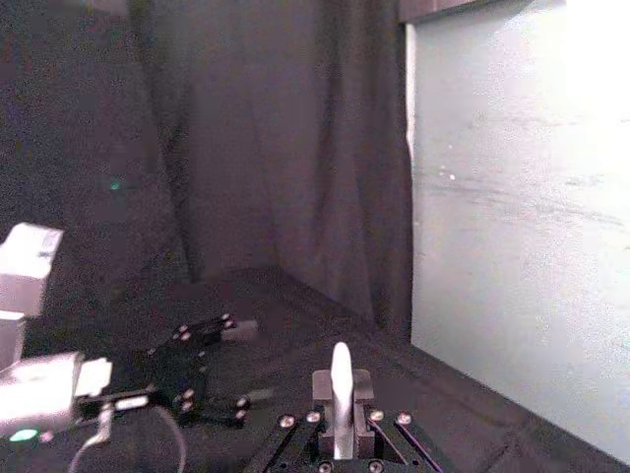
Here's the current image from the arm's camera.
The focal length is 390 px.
Question: Q: distance between the surface at <306, 97> and the surface at <67, 282>?
Answer: Approx. 564mm.

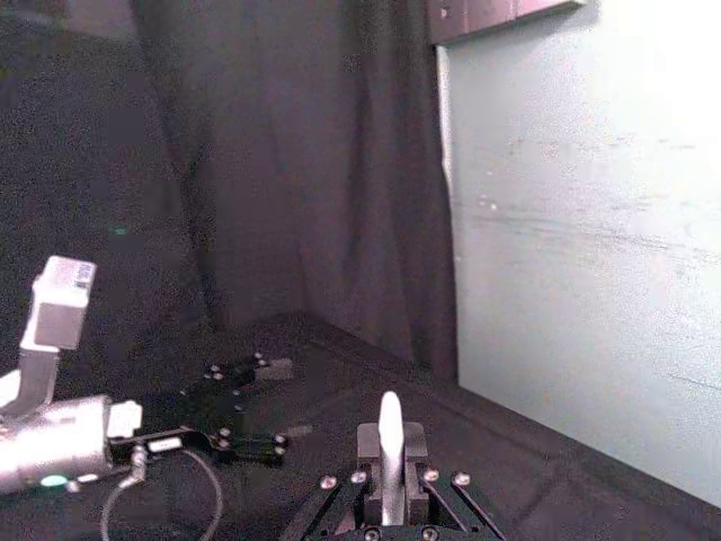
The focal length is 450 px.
Question: Q: distance between the surface at <67, 244> and the surface at <60, 294>?
Answer: Approx. 514mm.

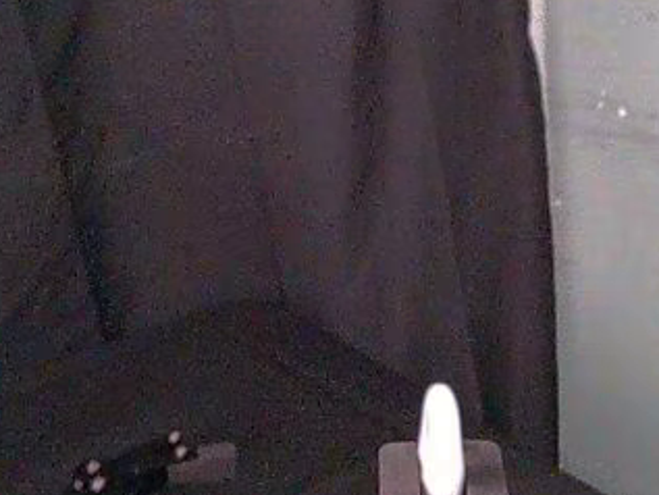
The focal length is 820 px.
Question: Q: distance between the surface at <630, 267> and the surface at <404, 19>?
Answer: Approx. 353mm.

